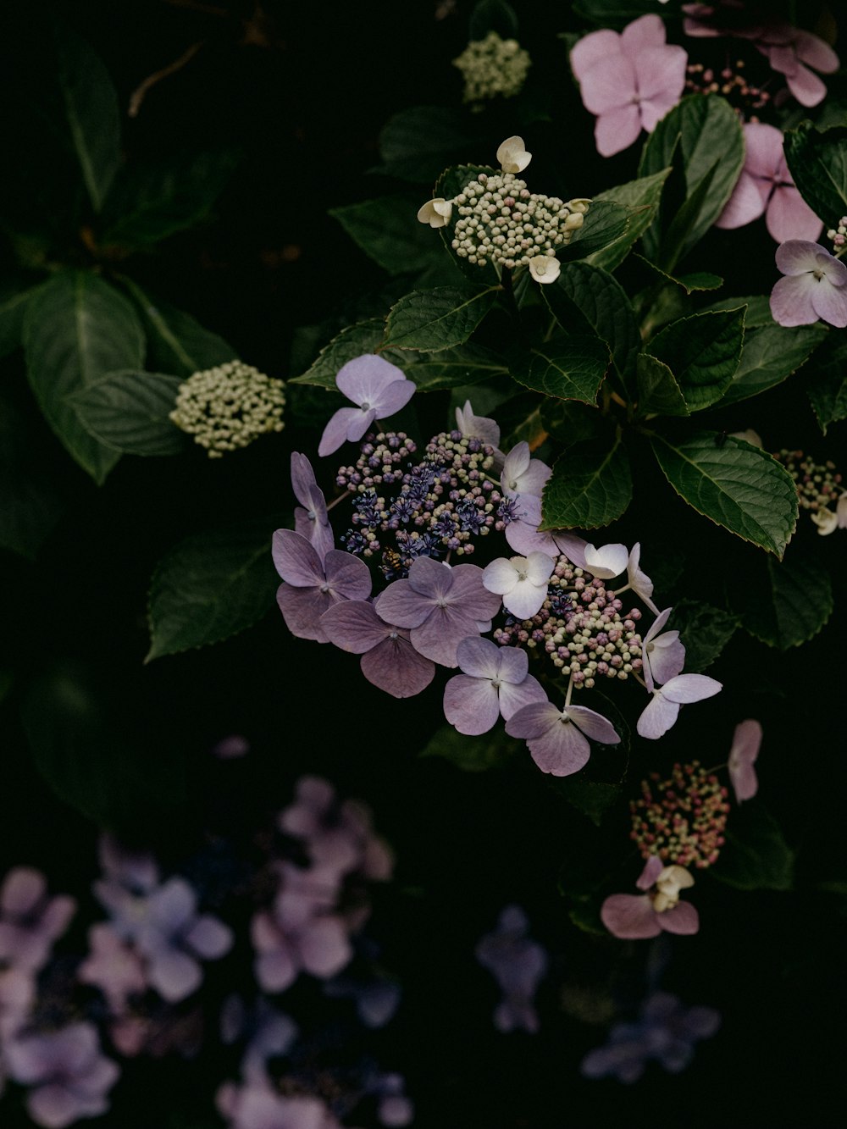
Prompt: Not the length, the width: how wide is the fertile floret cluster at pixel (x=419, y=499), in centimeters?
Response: 4.4

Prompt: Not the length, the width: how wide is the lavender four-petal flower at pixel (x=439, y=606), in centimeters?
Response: 3.7

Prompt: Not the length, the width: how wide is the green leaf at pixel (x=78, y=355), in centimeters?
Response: 4.8

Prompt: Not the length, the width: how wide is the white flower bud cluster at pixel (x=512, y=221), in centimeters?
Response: 3.8

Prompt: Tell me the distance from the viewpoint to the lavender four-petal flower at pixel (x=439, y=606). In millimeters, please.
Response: 408

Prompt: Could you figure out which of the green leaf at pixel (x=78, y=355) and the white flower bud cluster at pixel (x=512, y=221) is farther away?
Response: green leaf

